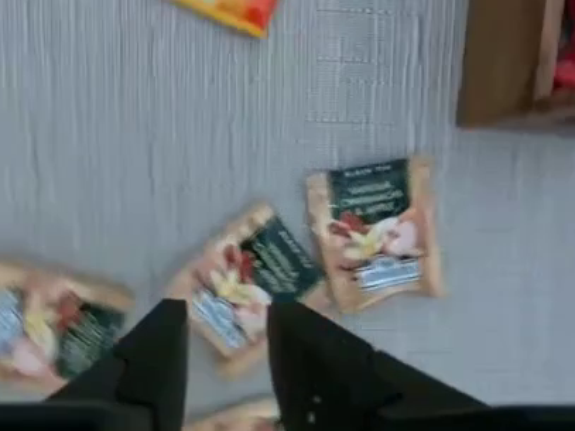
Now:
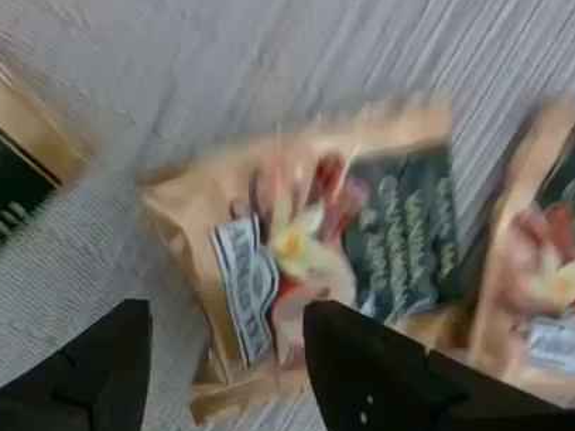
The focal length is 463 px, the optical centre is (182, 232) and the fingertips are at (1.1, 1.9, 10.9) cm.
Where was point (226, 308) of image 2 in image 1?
[213, 331]
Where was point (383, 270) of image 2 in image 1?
[277, 283]
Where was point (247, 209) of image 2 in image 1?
[201, 287]
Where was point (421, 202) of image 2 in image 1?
[278, 248]
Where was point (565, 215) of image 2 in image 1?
[350, 216]
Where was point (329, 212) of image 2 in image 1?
[241, 269]
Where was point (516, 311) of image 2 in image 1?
[349, 269]
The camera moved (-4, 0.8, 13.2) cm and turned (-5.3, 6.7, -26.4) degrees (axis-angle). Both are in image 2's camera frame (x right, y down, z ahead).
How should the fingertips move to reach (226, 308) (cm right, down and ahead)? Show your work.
Match in image 1: (213, 331)
Lens distortion: small
Corrected for the turn = (213, 331) rotated by (5.3, -6.7, 26.4) degrees = (123, 280)
Disparity in x = 123 - 226 = -103 px
Pixels from centre = 123 - 182 = -59 px
Depth = (focal length * move right - pixels from centre * move ahead) / disparity = (463 * (-4) - (-59) * 13.2) / (-103) = (-1852 - (-778.8)) / (-103) = -1073.2 / (-103) = 10.4 cm
Right of the camera = (x - centre x) * depth / focal length = (226 - 182) * 10.4 / 463 = 1.0 cm
Down from the camera = (y - centre y) * depth / focal length = (308 - 232) * 10.4 / 463 = 1.7 cm
Offset = (right, down, depth) - fingertips = (1.0, 1.7, 10.4) - (1.1, 1.9, 10.9) = (-0.1, -0.2, -0.5) cm
Between the fingers? yes
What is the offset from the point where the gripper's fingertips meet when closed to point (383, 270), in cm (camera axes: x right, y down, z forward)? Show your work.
Match in image 1: (277, 283)
Lens distortion: small
Corrected for the turn = (277, 283) rotated by (5.3, -6.7, 26.4) degrees = (201, 265)
Disparity in x = 201 - 383 = -182 px
Pixels from centre = 201 - 182 = 19 px
Depth = (focal length * move right - pixels from centre * move ahead) / disparity = (463 * (-4) - 19 * 13.2) / (-182) = (-1852 - 250.8) / (-182) = -2102.8 / (-182) = 11.6 cm
Right of the camera = (x - centre x) * depth / focal length = (383 - 182) * 11.6 / 463 = 5.0 cm
Down from the camera = (y - centre y) * depth / focal length = (270 - 232) * 11.6 / 463 = 1.0 cm
Offset = (right, down, depth) - fingertips = (5.0, 1.0, 11.6) - (1.1, 1.9, 10.9) = (3.9, -0.9, 0.7) cm
Between the fingers? maybe
